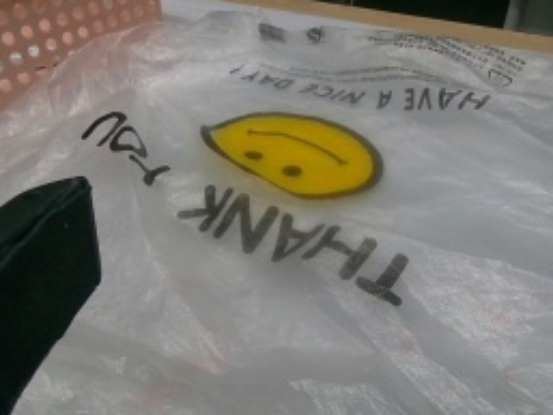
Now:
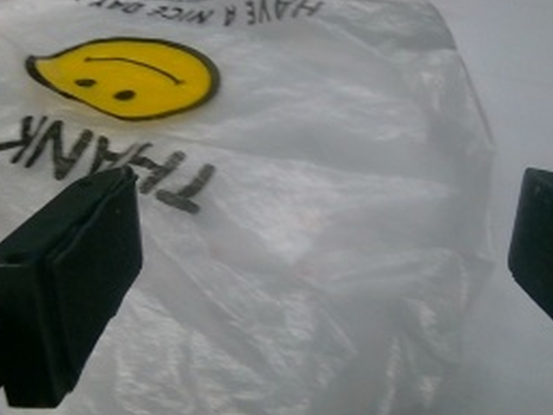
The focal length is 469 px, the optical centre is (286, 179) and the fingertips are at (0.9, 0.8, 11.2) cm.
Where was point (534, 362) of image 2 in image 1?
out of view
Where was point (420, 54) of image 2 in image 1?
out of view
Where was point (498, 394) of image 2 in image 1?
out of view
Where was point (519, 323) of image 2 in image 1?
out of view
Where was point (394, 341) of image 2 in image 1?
out of view
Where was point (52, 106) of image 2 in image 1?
[234, 178]
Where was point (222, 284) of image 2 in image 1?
[440, 386]
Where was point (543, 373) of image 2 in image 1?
out of view
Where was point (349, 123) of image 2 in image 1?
[527, 221]
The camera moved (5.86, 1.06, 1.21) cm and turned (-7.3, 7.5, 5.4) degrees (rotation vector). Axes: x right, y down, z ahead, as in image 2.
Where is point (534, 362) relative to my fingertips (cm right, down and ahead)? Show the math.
Same point in image 1: out of view, so can't triangulate
Depth by eye ~ 14.6 cm
Right of the camera = (x - centre x) * depth / focal length = (534 - 286) * 14.6 / 469 = 7.7 cm
Down from the camera = (y - centre y) * depth / focal length = (362 - 179) * 14.6 / 469 = 5.7 cm
Offset = (right, down, depth) - fingertips = (7.7, 5.7, 14.6) - (0.9, 0.8, 11.2) = (6.8, 4.9, 3.4) cm
Would the fingertips close on that exact spot? no
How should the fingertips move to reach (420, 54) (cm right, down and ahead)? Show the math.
Same point in image 1: out of view, so can't triangulate
Depth by eye ~ 27.6 cm
Right of the camera = (x - centre x) * depth / focal length = (420 - 286) * 27.6 / 469 = 7.9 cm
Down from the camera = (y - centre y) * depth / focal length = (54 - 179) * 27.6 / 469 = -7.4 cm
Offset = (right, down, depth) - fingertips = (7.9, -7.4, 27.6) - (0.9, 0.8, 11.2) = (7.0, -8.2, 16.4) cm
Would the fingertips close on that exact spot? no
